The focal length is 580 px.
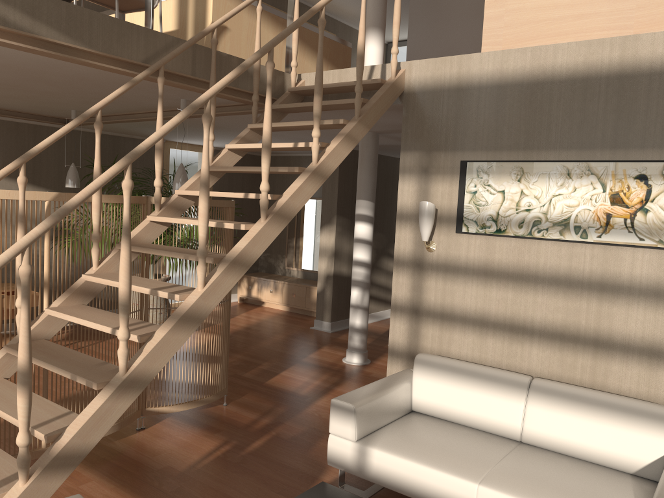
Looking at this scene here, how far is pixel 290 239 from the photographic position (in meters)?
9.19

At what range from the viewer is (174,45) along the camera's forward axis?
379 cm

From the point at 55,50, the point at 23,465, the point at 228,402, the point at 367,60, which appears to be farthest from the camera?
the point at 367,60

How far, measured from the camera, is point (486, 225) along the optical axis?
3781 mm

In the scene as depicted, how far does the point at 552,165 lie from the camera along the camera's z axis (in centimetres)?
352

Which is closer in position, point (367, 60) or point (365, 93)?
point (365, 93)

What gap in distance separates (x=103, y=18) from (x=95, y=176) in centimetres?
94

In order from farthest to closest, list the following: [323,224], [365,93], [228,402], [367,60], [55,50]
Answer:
[323,224], [367,60], [228,402], [365,93], [55,50]

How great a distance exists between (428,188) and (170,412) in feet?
8.00

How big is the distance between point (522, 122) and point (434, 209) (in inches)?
30.8

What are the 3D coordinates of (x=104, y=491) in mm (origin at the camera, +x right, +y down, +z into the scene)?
(-1266, 1349, 3194)

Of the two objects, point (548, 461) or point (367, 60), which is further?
point (367, 60)

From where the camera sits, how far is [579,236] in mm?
3439

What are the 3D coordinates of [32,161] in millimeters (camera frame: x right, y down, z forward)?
(-3397, -990, 6529)

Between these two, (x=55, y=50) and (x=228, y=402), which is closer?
(x=55, y=50)

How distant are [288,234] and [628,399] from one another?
22.0 ft

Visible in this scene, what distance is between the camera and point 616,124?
331cm

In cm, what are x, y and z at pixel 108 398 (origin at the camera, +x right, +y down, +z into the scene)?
(-94, 63, 242)

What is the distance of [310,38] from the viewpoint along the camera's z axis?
643 cm

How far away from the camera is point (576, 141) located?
11.3 feet

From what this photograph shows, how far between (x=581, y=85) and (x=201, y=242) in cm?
240

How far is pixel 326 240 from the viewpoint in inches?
293

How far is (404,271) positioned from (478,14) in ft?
16.0
